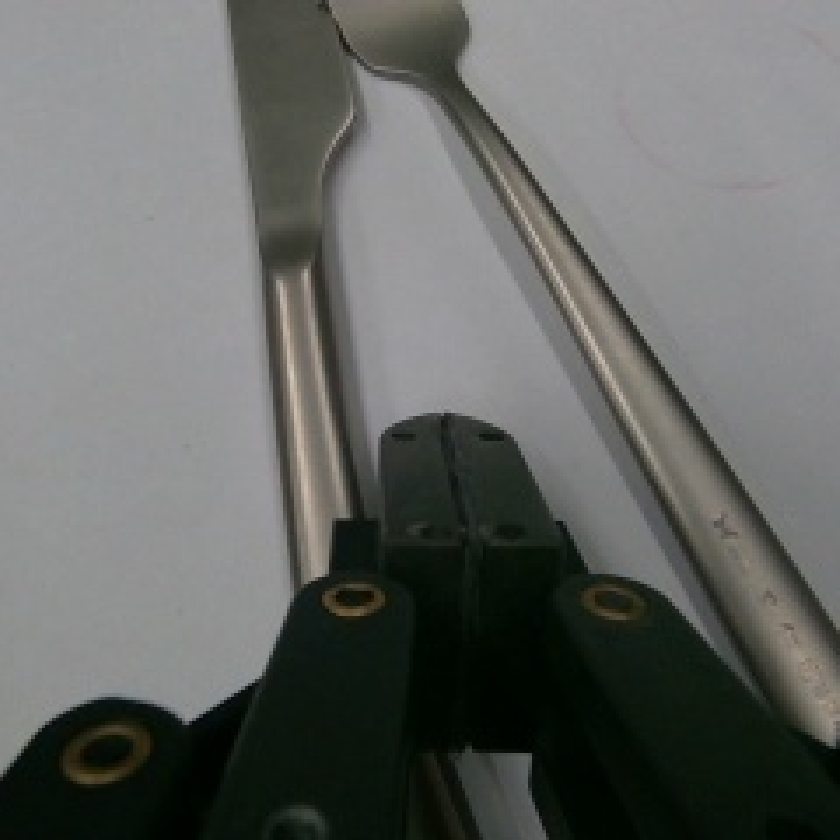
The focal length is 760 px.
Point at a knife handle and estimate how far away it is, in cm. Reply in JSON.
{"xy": [320, 481], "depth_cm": 11.2}
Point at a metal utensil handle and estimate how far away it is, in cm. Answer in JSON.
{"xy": [820, 691], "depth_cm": 9.7}
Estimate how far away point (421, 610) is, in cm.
7.5
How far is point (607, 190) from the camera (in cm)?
12.8
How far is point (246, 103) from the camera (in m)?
0.140
